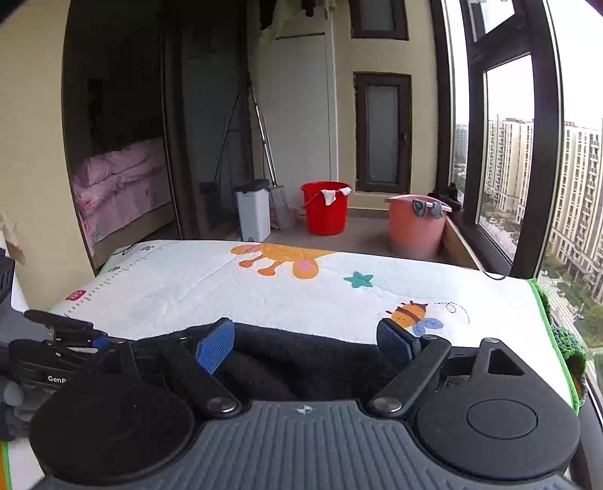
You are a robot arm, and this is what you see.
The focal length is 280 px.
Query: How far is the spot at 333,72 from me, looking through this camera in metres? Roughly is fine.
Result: 1.8 m
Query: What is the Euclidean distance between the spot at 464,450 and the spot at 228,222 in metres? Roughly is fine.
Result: 2.1 m
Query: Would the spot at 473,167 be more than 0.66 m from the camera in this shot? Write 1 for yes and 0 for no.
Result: 1
